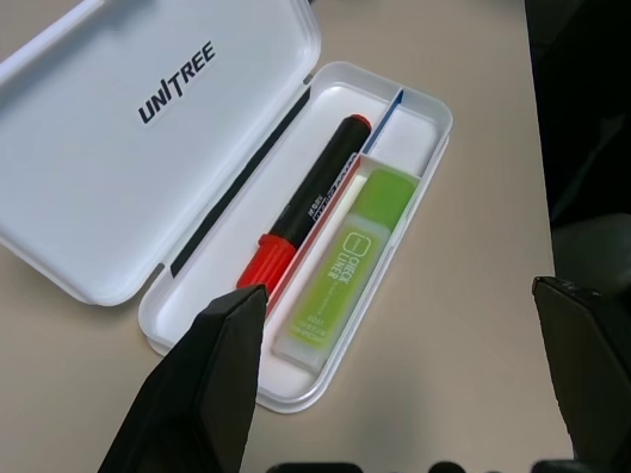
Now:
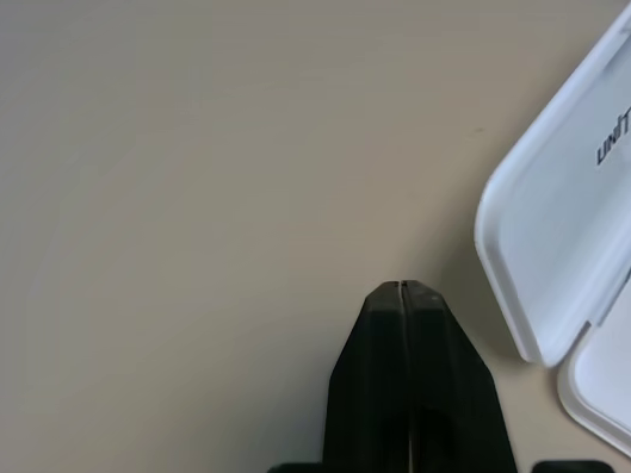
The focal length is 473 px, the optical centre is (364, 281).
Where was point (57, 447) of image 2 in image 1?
out of view
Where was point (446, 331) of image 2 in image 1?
on the gripper
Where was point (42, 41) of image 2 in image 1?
out of view
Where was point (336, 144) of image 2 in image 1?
out of view
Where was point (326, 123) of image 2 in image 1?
out of view
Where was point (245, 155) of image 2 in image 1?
out of view
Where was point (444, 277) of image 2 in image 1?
hidden
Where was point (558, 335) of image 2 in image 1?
[131, 277]
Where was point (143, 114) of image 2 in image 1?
out of view
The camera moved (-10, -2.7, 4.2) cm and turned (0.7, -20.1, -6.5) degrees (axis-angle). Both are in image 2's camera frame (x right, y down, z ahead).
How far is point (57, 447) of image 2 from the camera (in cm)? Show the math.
Match in image 1: out of view, so can't triangulate
Estimated depth ≈ 18.8 cm
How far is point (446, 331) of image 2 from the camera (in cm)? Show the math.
Match in image 1: it moves with the camera, so can't triangulate
Estimated depth ≈ 8.8 cm
